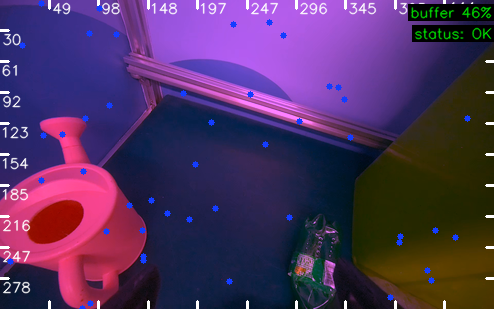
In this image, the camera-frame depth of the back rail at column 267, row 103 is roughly 37.7 cm.
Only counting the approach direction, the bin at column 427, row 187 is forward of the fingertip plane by 12.8 cm.
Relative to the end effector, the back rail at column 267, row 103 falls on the right.
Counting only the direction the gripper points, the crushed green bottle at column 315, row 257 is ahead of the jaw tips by 11.5 cm.
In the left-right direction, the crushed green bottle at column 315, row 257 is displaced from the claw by 11.1 cm to the right.
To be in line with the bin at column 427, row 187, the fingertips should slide 24.4 cm to the right.
